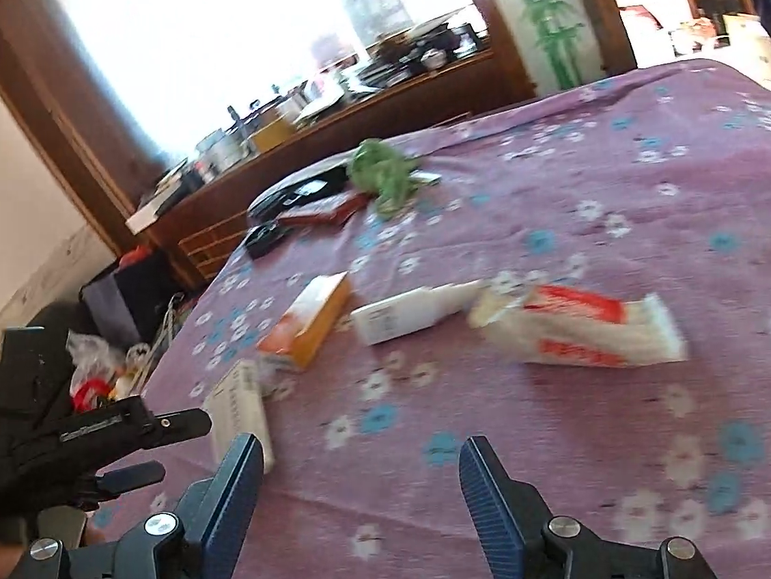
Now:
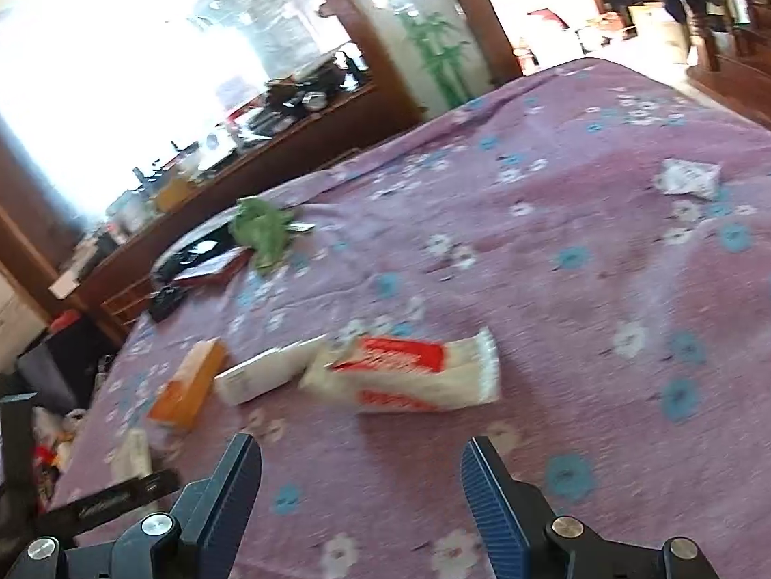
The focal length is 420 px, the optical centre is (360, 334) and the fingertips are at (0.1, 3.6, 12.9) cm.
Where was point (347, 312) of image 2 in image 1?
[496, 262]
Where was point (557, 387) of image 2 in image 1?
[726, 358]
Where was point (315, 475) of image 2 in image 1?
[477, 424]
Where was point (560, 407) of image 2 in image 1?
[729, 376]
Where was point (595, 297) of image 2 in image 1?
[749, 281]
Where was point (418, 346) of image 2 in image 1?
[598, 299]
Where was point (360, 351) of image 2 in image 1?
[541, 296]
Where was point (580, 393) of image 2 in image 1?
[745, 366]
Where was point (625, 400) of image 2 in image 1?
out of view
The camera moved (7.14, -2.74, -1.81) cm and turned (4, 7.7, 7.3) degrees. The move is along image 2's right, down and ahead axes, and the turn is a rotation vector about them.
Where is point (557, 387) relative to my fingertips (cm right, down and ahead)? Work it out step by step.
Match in image 1: (726, 358)
Lens distortion: too large to triangulate
Depth: about 20.9 cm
Right of the camera: about 10.7 cm
Down from the camera: about 2.9 cm
Offset = (right, down, depth) - fingertips = (10.7, 2.9, 20.9) - (0.1, 3.6, 12.9) = (10.6, -0.7, 8.0) cm
Between the fingers? no
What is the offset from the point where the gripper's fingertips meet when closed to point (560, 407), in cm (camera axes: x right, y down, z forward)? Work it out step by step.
Match in image 1: (729, 376)
Lens distortion: too large to triangulate
Depth: about 20.0 cm
Right of the camera: about 10.5 cm
Down from the camera: about 3.8 cm
Offset = (right, down, depth) - fingertips = (10.5, 3.8, 20.0) - (0.1, 3.6, 12.9) = (10.4, 0.2, 7.1) cm
Between the fingers? no
